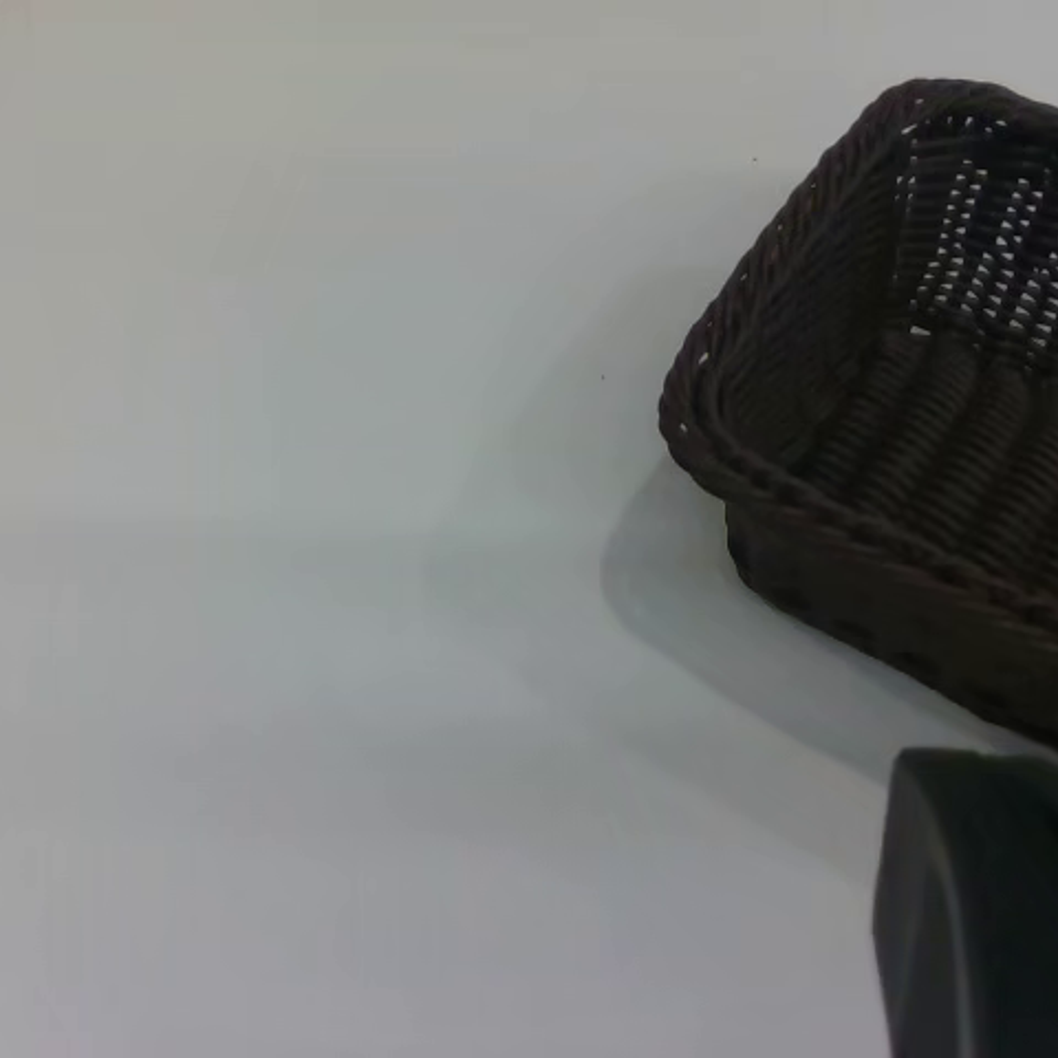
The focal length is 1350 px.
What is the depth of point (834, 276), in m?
0.481
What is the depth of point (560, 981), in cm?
40.0
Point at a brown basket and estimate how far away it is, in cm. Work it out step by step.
Location: (915, 395)
Edges: (911, 82), (911, 673)
Size in the image = 673 − 82 = 591 px
Real size ≈ 21.3 cm
Distance = focal length × real size ÷ size in the image = 1350 × 21.3 ÷ 591 = 48.7 cm
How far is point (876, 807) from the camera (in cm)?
42.8
